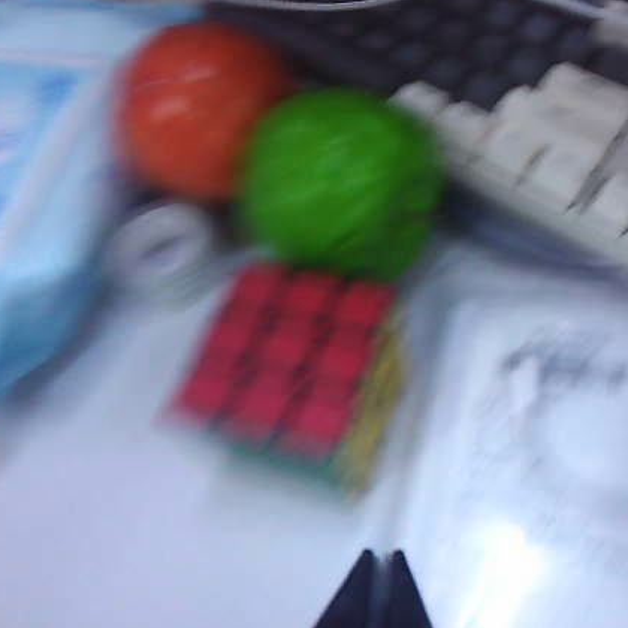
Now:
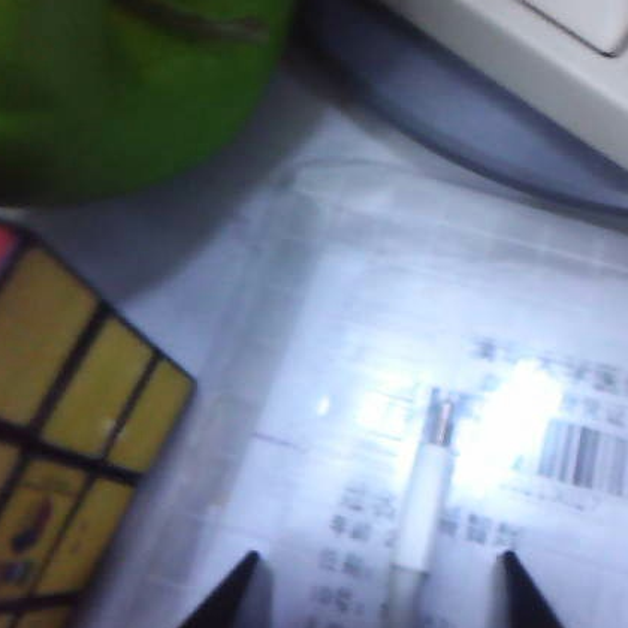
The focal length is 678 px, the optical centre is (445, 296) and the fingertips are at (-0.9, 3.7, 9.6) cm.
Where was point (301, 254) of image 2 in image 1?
[445, 314]
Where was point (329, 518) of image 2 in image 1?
[478, 402]
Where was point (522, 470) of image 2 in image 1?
[560, 374]
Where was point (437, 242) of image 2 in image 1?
[508, 301]
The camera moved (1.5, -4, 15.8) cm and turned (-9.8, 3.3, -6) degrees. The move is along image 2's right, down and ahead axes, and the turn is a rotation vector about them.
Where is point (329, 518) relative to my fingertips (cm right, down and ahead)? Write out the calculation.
Match in image 1: (478, 402)
Lens distortion: small
With the camera's turn undone = (478, 402) rotated by (9.8, -3.3, 6) degrees = (434, 286)
Parallax in y = 286 - 518 = -232 px
Pixels from centre = 286 - 296 = -10 px
Depth = (focal length * move down - pixels from centre * move ahead) / parallax = (678 * (-4) - (-10) * 15.8) / (-232) = (-2712 - (-158)) / (-232) = -2554 / (-232) = 11.0 cm
Right of the camera = (x - centre x) * depth / focal length = (329 - 445) * 11.0 / 678 = -1.9 cm
Down from the camera = (y - centre y) * depth / focal length = (518 - 296) * 11.0 / 678 = 3.6 cm
Offset = (right, down, depth) - fingertips = (-1.9, 3.6, 11.0) - (-0.9, 3.7, 9.6) = (-1.0, -0.1, 1.4) cm
Between the fingers? maybe
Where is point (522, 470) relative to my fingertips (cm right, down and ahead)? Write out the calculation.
Match in image 1: (560, 374)
Lens distortion: small
With the camera's turn undone = (560, 374) rotated by (9.8, -3.3, 6) degrees = (517, 267)
Parallax in y = 267 - 470 = -203 px
Pixels from centre = 267 - 296 = -29 px
Depth = (focal length * move down - pixels from centre * move ahead) / parallax = (678 * (-4) - (-29) * 15.8) / (-203) = (-2712 - (-458.2)) / (-203) = -2253.8 / (-203) = 11.1 cm
Right of the camera = (x - centre x) * depth / focal length = (522 - 445) * 11.1 / 678 = 1.3 cm
Down from the camera = (y - centre y) * depth / focal length = (470 - 296) * 11.1 / 678 = 2.8 cm
Offset = (right, down, depth) - fingertips = (1.3, 2.8, 11.1) - (-0.9, 3.7, 9.6) = (2.2, -0.9, 1.5) cm
Between the fingers? no
